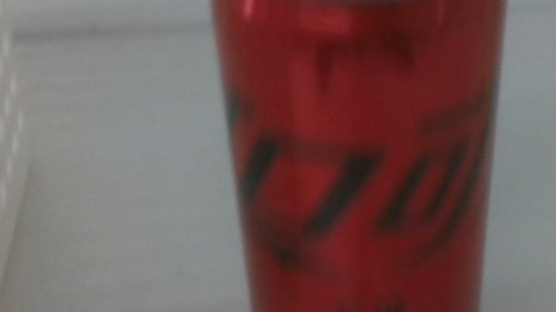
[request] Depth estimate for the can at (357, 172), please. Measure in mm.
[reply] 146 millimeters
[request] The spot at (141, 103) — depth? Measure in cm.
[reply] 39.6 centimeters
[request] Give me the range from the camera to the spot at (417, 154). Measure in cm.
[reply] 14.6 centimeters
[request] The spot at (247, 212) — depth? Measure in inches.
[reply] 6.7 inches
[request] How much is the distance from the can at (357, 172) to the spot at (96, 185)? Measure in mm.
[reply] 216 millimeters
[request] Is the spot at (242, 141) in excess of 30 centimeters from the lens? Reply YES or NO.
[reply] NO
